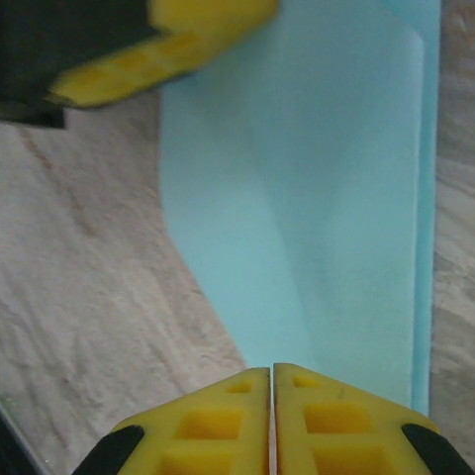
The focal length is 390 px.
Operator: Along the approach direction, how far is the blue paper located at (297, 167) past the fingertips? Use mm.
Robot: 36 mm.
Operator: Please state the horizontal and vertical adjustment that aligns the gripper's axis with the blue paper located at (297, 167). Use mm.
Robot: 7 mm right, 44 mm up.
